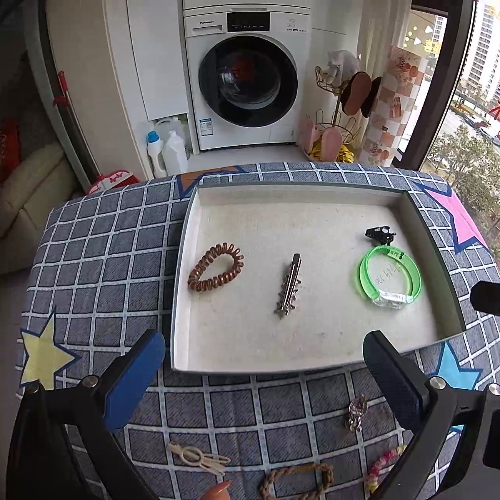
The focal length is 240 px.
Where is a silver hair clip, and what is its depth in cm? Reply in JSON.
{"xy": [289, 285], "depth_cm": 22.9}
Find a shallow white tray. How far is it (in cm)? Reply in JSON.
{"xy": [180, 308], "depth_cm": 20.4}
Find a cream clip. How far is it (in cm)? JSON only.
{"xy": [199, 457], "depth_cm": 14.8}
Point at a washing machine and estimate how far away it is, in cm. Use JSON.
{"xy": [244, 77], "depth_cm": 85.0}
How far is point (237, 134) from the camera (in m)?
1.21
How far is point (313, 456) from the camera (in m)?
0.15
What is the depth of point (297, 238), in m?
0.27
